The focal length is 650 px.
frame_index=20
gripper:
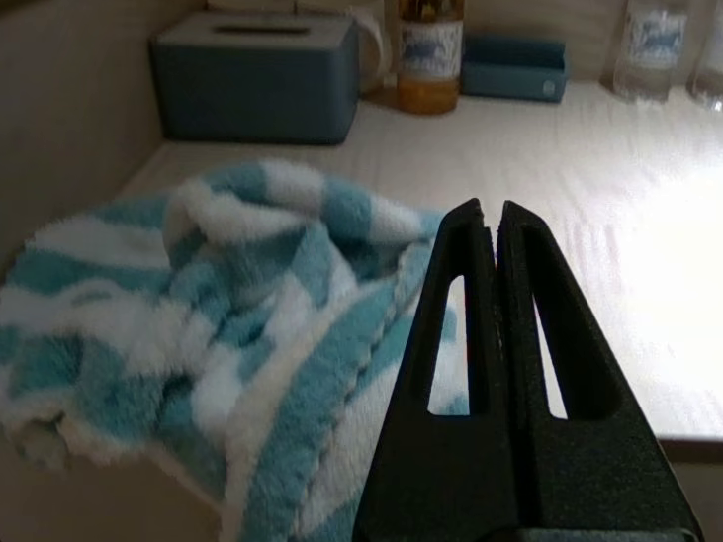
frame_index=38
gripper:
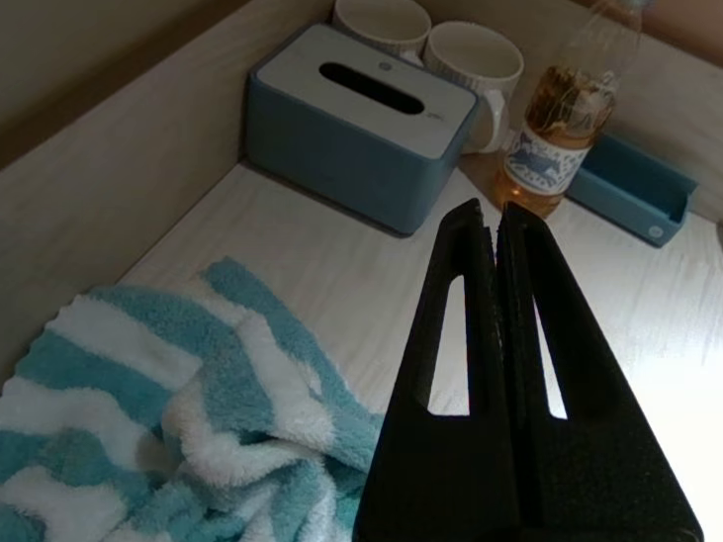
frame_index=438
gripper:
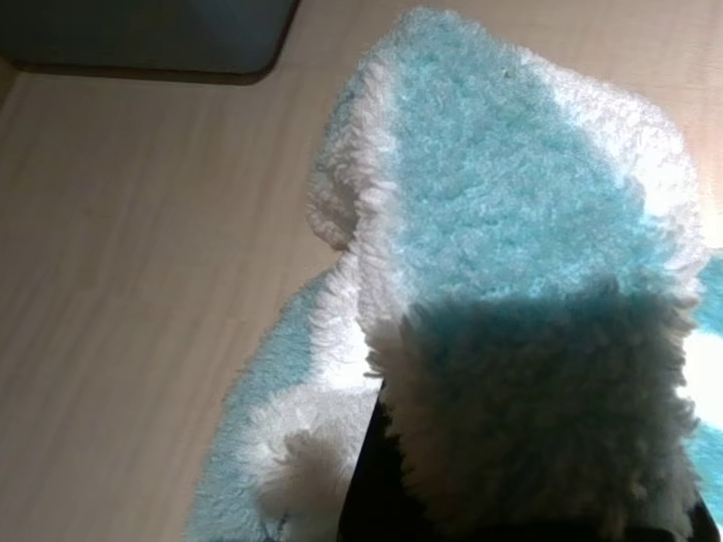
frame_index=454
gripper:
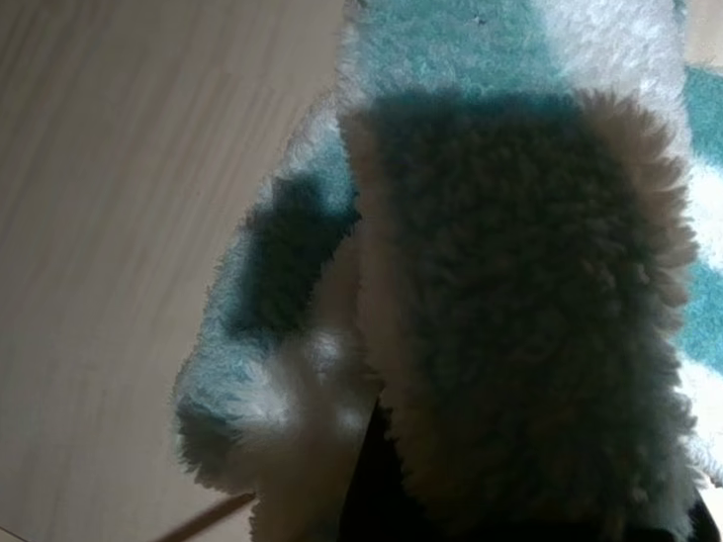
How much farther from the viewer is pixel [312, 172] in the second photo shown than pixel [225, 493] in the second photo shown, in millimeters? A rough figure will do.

192 mm

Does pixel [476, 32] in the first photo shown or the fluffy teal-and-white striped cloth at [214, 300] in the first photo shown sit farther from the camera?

pixel [476, 32] in the first photo shown

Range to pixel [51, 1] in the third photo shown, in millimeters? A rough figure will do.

296 mm

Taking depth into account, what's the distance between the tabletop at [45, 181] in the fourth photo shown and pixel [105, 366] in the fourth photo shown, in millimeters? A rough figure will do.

79 mm

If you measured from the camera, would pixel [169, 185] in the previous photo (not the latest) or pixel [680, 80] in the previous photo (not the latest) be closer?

pixel [680, 80] in the previous photo (not the latest)

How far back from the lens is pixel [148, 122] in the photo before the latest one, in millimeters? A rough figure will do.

332 mm

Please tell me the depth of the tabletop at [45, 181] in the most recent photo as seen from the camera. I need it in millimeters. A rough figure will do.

272 mm

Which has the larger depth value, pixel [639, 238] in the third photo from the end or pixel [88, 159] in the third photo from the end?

pixel [639, 238] in the third photo from the end

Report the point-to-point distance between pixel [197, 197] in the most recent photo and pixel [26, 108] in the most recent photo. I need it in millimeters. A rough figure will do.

85 mm

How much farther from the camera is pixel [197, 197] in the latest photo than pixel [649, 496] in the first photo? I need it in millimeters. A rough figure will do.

182 mm

